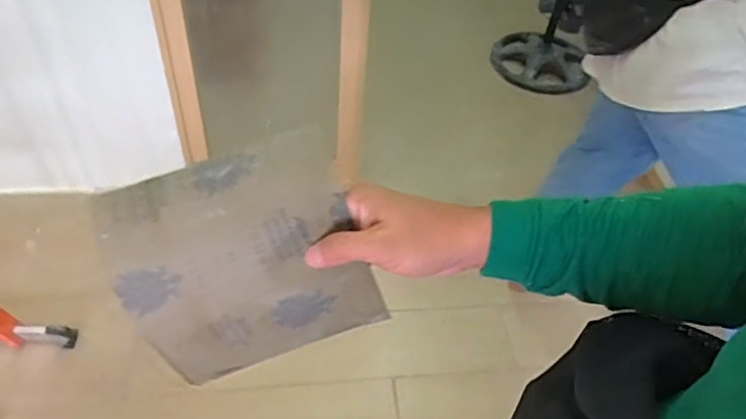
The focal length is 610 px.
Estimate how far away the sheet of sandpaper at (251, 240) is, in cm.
48.8
